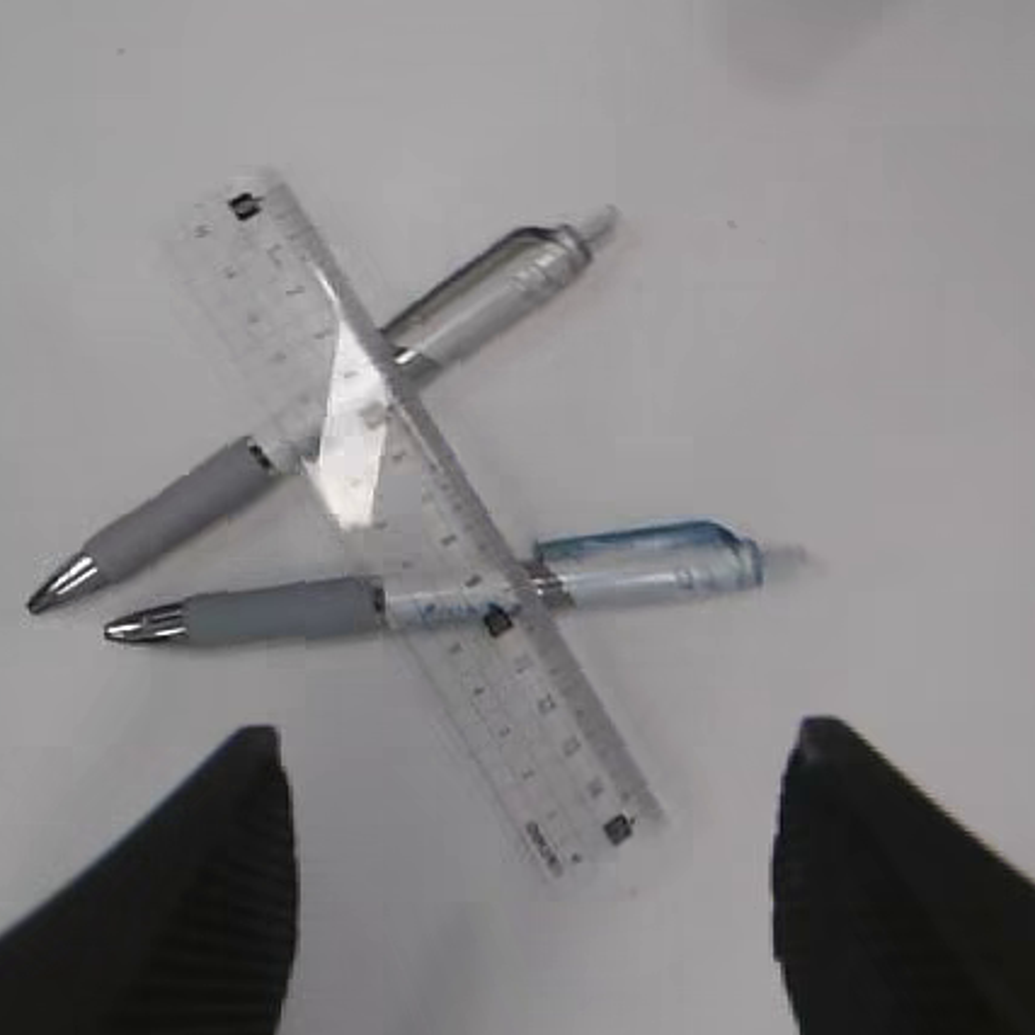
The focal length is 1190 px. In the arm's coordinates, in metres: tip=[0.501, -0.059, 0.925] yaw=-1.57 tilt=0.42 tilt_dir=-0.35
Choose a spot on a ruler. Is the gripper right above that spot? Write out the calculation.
Ruler: pixel (347, 420)
Spot straight below the gripper: (425, 609)
Gap right in the image ≈ -0.015 m
Gap up in the image ≈ 0.041 m
Image right, in the arm's axes = (cos(yaw), sin(yaw)) = (cos(-1.57), sin(-1.57)) = (0.001, -1.000)
Image up, in the arm's axes = (-sin(yaw), cos(yaw)) = (1.000, 0.001)
Move = gap right · image right + gap up · image up = -0.015 · (0.001, -1.000) + 0.041 · (1.000, 0.001) = (0.041, 0.015) m
Target = tip + move = (0.501, -0.059) + (0.041, 0.015) = (0.542, -0.044) m
Length of the move = √(0.041² + 0.015²) = 0.044 m
Lined up (within 0.02 m)? 0.044 ≥ 0.02, so no
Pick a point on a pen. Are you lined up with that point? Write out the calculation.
Pen: pixel (485, 296)
Spot straight below the gripper: (425, 609)
Gap right in the image ≈ 0.014 m
Gap up in the image ≈ 0.067 m
Image right, in the arm's axes = (cos(yaw), sin(yaw)) = (cos(-1.57), sin(-1.57)) = (0.001, -1.000)
Image up, in the arm's axes = (-sin(yaw), cos(yaw)) = (1.000, 0.001)
Move = gap right · image right + gap up · image up = 0.014 · (0.001, -1.000) + 0.067 · (1.000, 0.001) = (0.067, -0.014) m
Target = tip + move = (0.501, -0.059) + (0.067, -0.014) = (0.568, -0.073) m
Length of the move = √(0.067² + (-0.014)²) = 0.068 m
Lined up (within 0.02 m)? 0.068 ≥ 0.02, so no
